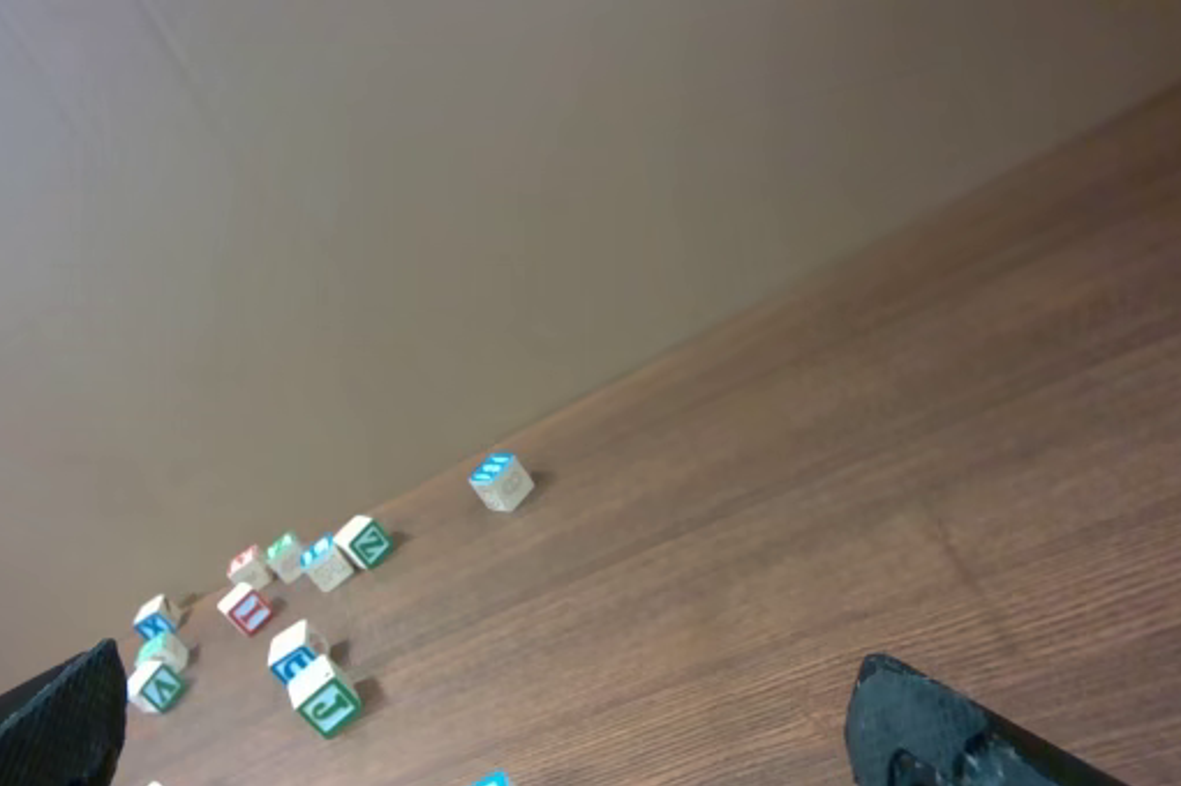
Q1. Exchanging the cube at column 322, row 694 with the pale block at column 502, row 484, does the cube at column 322, row 694 travel toward the image's right or left side?
A1. right

Q2. If a loop walks image rows from top to bottom, which of the pale block at column 502, row 484 or the cube at column 322, row 694 does it hit last?
A2. the cube

Q3. With col = int(2 * x / width), which index would the cube at column 322, row 694 get, column 1 or column 0?
A3. column 0

